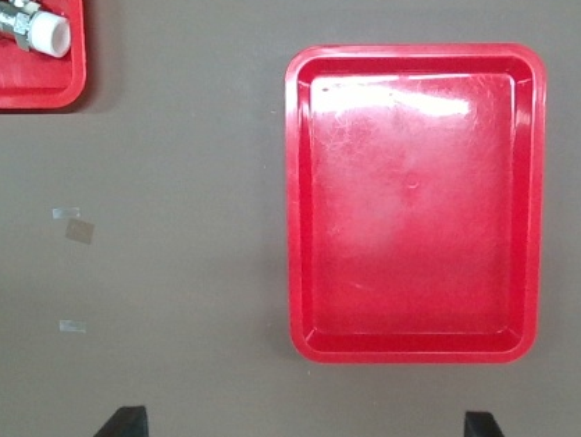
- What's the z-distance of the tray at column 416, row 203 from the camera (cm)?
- 58 cm
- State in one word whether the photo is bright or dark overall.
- Bright
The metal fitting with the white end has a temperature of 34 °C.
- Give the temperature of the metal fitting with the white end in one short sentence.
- The metal fitting's temperature is 34 °C.
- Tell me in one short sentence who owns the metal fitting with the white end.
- The photo doesn't show who owns the metal fitting, so I can't tell.
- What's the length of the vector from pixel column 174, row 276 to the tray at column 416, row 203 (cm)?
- 28 cm
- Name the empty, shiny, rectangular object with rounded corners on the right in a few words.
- A red plastic tray
